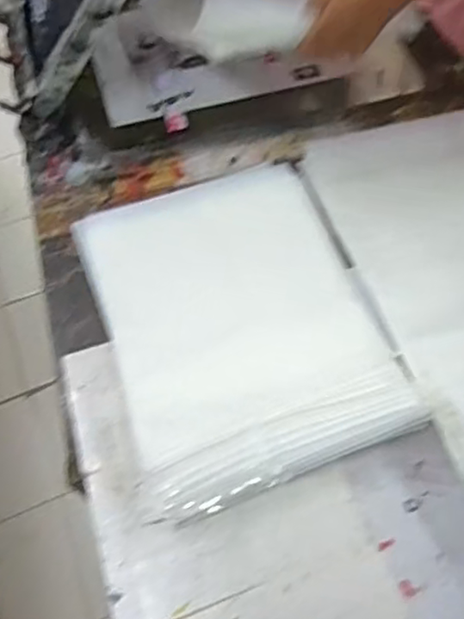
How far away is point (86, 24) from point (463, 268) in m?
0.590

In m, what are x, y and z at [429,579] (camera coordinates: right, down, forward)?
(0.195, 0.266, 0.583)

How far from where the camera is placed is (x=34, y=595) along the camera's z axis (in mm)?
1430

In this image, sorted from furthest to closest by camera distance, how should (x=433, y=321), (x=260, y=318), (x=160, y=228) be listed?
(x=160, y=228)
(x=260, y=318)
(x=433, y=321)

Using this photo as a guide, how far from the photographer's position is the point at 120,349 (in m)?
0.757

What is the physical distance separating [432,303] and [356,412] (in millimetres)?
173

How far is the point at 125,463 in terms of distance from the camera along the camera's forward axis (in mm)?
673

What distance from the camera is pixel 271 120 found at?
38.08 inches

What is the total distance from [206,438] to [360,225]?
351 mm

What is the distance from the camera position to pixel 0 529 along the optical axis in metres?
1.455

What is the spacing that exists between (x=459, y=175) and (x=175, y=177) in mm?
406

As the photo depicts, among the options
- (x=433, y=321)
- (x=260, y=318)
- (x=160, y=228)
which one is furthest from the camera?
(x=160, y=228)

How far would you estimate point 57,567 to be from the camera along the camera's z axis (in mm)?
1460

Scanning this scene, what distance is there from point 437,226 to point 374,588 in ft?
1.446

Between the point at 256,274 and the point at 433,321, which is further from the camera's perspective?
the point at 256,274

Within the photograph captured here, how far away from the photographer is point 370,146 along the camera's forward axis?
88.7 centimetres

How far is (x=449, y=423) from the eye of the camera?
0.614 m

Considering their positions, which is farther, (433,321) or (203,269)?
(203,269)

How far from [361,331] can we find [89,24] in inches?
21.51

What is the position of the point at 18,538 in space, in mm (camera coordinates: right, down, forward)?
(-469, 513, 1458)

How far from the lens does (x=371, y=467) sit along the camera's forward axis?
0.643m

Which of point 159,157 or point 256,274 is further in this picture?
point 159,157

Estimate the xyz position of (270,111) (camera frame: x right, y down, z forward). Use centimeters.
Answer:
(6.4, -31.5, 97.9)
